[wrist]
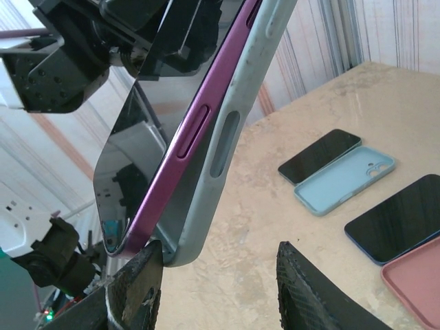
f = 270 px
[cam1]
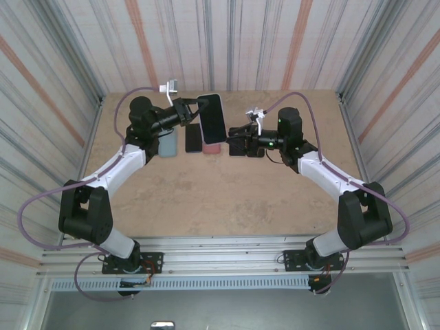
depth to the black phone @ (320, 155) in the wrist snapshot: 49 centimetres.
